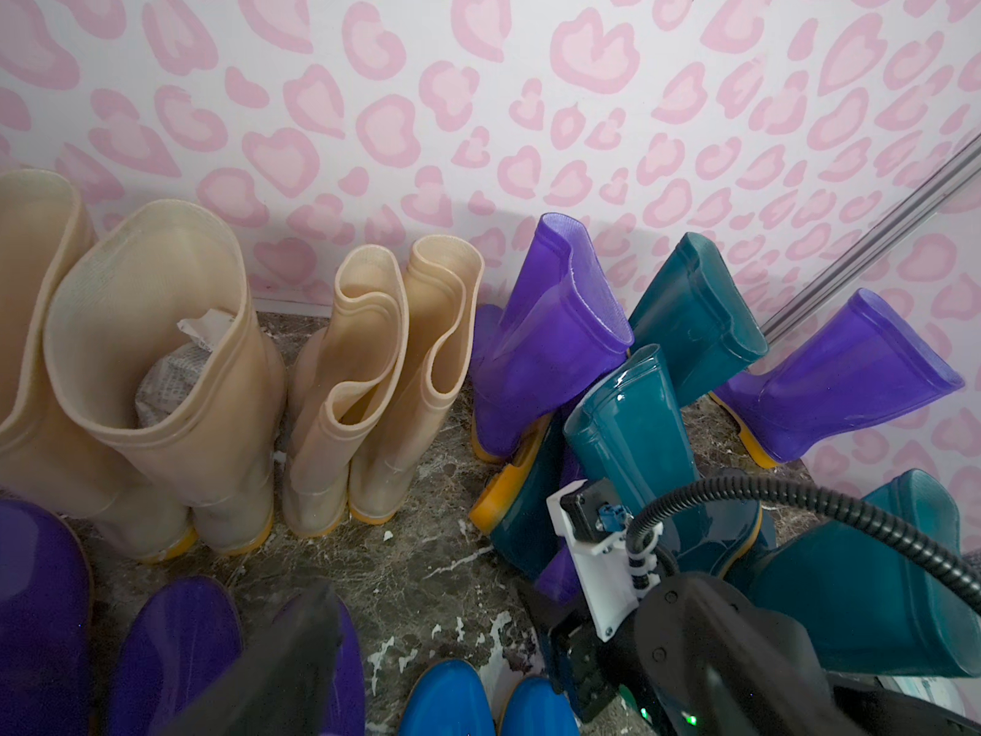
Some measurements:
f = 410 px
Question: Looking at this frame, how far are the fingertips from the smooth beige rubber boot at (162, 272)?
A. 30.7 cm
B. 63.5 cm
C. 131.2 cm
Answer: A

